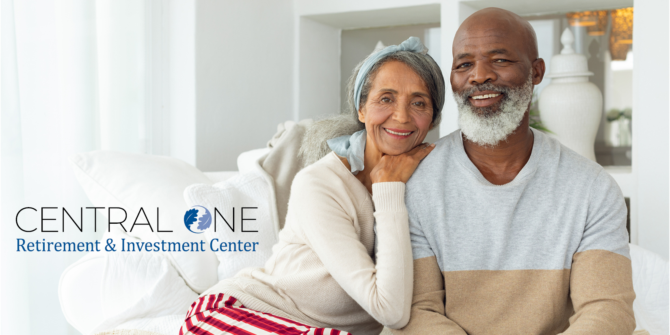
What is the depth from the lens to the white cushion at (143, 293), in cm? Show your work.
Opposite edges: (100, 295), (198, 295)
Actual size across the line of sight ≈ 28.4 cm
Apparent size = 198 - 100 = 98 px
Focal length ≈ 520 px
Depth = focal length · actual size / apparent size = 520 · 28.4 / 98 = 150.7 cm
